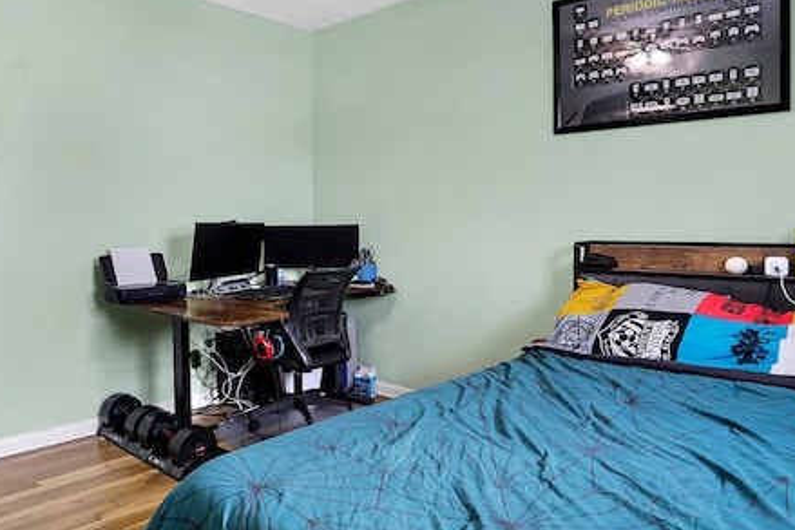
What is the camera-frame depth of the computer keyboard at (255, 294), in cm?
342.4
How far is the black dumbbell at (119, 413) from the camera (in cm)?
320.3
